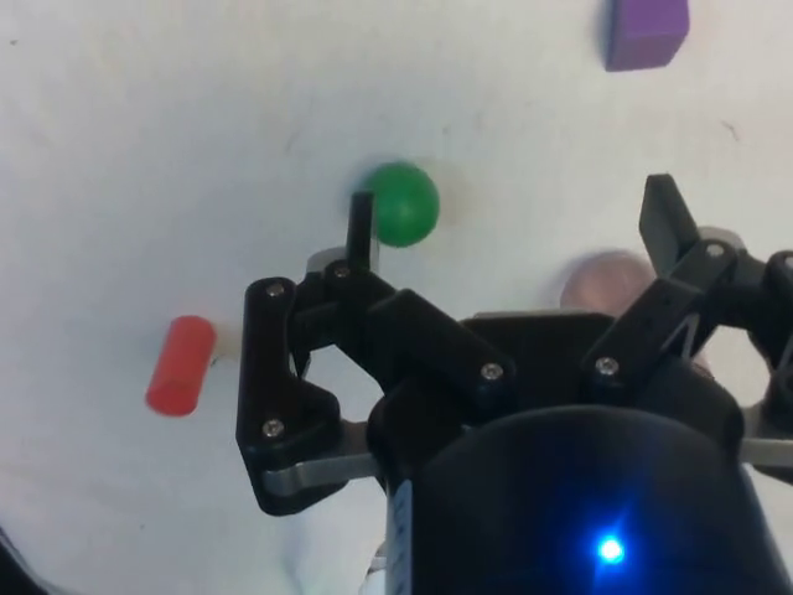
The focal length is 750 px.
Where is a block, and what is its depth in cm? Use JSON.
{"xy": [648, 27], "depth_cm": 32.7}
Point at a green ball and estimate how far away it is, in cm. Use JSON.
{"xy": [405, 192], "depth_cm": 38.0}
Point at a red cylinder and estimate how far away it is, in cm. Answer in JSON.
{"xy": [177, 378], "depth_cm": 43.7}
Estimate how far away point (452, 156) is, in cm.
40.1
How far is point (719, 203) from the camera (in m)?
0.419
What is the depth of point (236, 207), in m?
0.424
